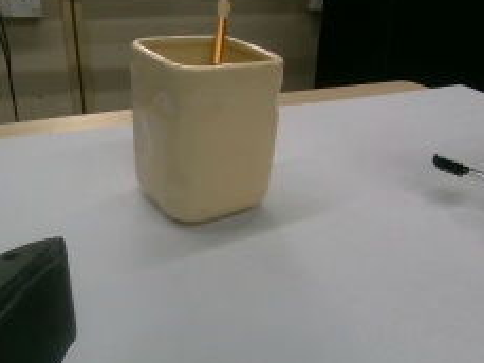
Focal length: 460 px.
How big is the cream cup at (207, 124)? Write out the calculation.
Real size ≈ 13.6 cm
Opposite edges: (207, 36), (207, 220)
Size in the image = 220 − 36 = 184 px
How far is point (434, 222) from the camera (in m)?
0.35
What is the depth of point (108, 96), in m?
1.55
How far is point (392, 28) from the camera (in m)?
1.49
